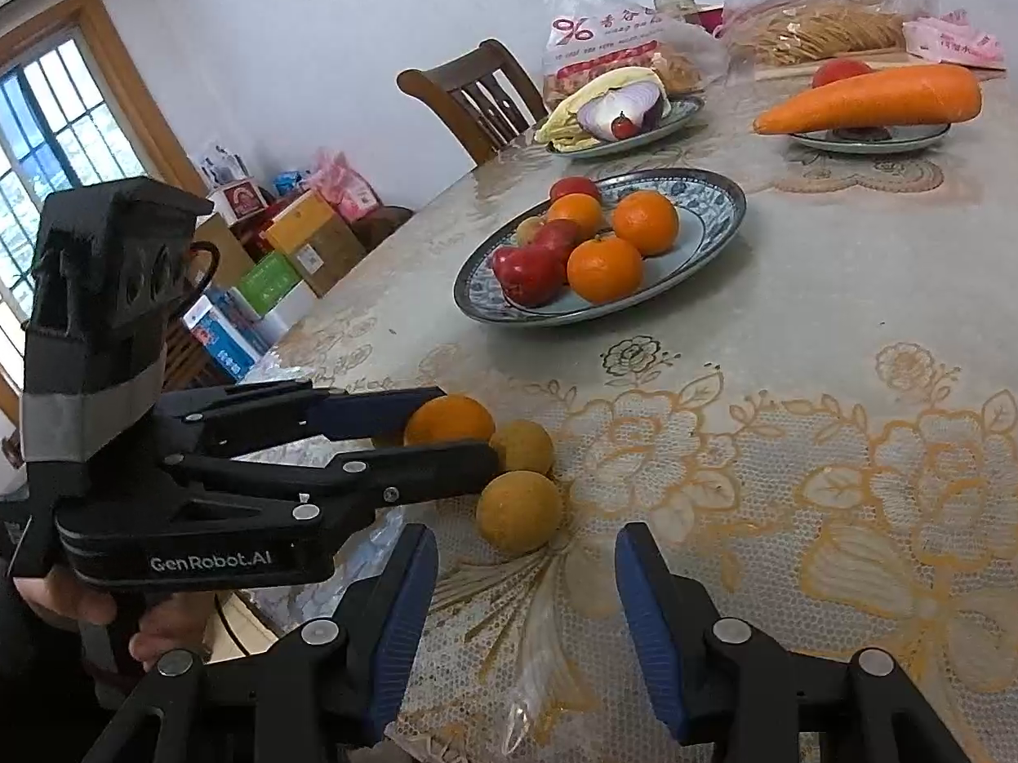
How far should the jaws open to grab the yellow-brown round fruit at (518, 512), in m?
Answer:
That'd be about 0.025 m.
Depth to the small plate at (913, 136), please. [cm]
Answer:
Approximately 23.6 cm.
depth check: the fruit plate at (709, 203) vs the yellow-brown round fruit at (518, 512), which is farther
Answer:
The fruit plate lies farther out.
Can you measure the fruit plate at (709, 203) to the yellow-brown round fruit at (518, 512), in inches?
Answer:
Around 8.6 in.
